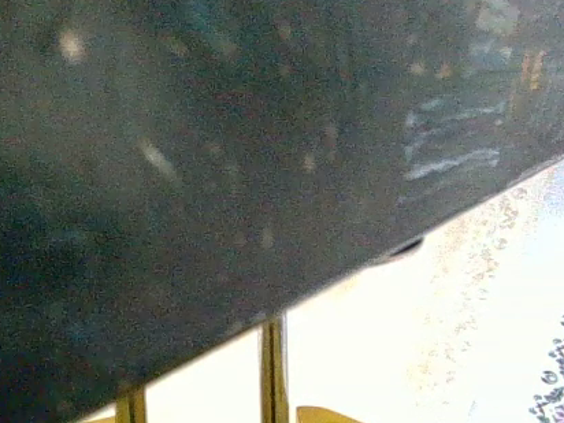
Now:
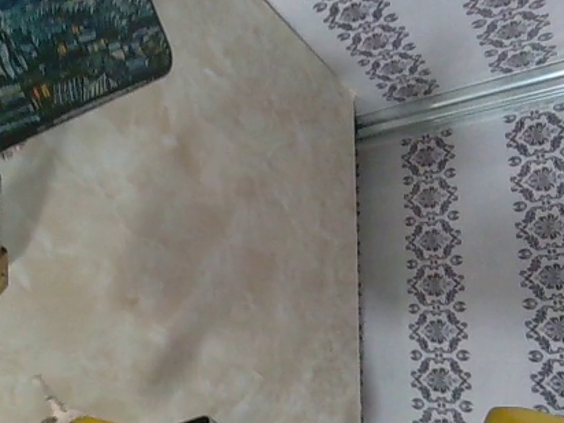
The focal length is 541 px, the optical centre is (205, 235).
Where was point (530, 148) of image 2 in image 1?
out of view
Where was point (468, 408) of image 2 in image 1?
out of view
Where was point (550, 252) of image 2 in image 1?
out of view
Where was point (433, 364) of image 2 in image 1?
out of view
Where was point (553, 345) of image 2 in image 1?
out of view
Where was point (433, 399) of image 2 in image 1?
out of view
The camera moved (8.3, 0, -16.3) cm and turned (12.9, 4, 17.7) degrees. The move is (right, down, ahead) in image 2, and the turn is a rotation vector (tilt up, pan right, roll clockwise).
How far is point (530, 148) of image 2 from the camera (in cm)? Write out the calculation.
In image 1: out of view, so can't triangulate
Depth by eye: about 66.4 cm
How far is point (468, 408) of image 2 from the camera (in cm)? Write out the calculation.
In image 1: out of view, so can't triangulate
Depth by eye: about 63.0 cm
